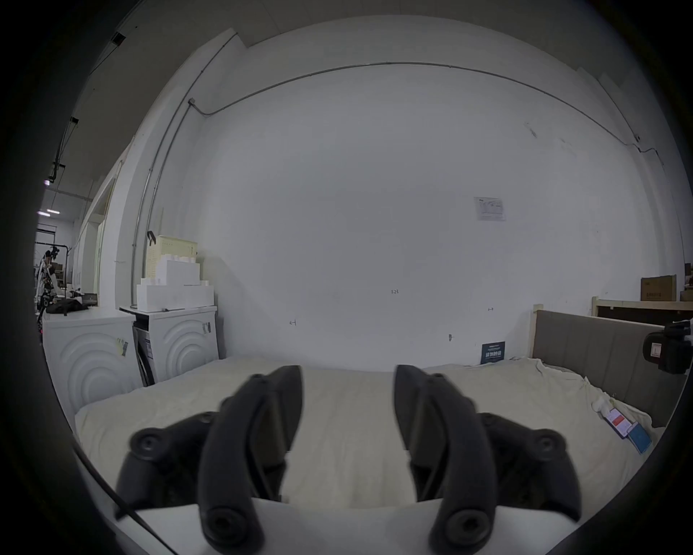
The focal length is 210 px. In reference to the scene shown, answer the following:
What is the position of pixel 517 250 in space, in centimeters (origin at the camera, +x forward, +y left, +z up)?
(101.5, -110.1, 18.0)

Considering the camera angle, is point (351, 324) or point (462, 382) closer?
point (462, 382)

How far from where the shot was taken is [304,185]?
130.2cm

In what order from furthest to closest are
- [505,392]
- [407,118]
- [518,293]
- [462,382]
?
[407,118] > [518,293] > [462,382] > [505,392]

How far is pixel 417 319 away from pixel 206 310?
1374 mm

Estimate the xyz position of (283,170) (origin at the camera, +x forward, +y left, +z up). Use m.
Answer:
(1.345, 0.477, 0.803)

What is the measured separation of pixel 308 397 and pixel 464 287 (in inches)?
40.16

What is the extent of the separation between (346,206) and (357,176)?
9.04 inches

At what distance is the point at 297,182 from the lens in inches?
51.68

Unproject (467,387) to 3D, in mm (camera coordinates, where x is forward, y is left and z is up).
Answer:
(740, -545, -499)

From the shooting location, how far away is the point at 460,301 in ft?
3.551

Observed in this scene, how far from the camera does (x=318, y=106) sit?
4.365 ft

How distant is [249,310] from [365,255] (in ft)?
2.933

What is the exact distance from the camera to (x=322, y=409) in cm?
68.3

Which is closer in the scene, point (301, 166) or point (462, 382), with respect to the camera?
point (462, 382)

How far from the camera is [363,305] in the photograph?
1189 millimetres

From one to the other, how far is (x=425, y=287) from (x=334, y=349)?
0.655 meters

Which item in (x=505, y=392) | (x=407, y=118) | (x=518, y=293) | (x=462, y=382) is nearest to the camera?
(x=505, y=392)

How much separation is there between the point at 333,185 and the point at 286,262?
59.8cm

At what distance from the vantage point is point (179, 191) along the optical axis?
156.3cm

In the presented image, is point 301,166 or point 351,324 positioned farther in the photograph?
point 301,166

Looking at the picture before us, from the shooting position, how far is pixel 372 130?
1.229m

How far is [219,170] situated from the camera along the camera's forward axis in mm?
1491
